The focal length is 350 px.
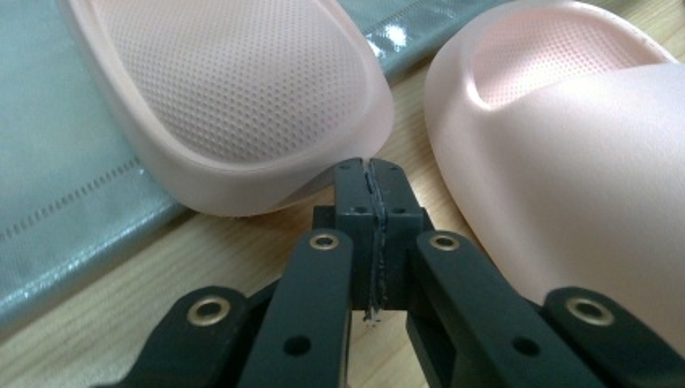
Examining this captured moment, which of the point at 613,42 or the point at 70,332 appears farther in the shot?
the point at 613,42

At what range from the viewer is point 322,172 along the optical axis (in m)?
0.102

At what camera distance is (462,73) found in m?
0.116

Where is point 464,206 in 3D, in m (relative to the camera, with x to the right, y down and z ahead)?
(0.045, 0.005, 0.126)

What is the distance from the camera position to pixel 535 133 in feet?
0.321

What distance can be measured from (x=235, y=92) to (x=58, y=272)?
0.266 ft

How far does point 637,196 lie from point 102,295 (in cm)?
15.4

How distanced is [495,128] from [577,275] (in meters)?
0.048

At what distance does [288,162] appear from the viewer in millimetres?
106

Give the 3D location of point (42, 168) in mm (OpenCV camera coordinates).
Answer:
(-108, -9, 126)

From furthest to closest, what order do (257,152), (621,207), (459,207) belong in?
1. (459,207)
2. (257,152)
3. (621,207)

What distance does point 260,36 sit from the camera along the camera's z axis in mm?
111

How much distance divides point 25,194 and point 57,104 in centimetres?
3.9

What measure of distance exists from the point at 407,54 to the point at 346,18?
0.046 meters

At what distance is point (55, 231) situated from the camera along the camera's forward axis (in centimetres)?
11.7

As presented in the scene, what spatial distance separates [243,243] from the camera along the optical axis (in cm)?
12.5

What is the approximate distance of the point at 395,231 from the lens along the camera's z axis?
82mm

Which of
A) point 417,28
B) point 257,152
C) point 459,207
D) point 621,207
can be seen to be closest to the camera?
point 621,207

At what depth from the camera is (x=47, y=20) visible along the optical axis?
15.4cm

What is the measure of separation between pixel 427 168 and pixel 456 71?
40 mm

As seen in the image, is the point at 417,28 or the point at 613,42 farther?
the point at 417,28

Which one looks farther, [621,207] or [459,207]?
[459,207]

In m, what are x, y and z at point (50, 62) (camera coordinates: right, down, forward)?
(-0.121, -0.055, 0.145)
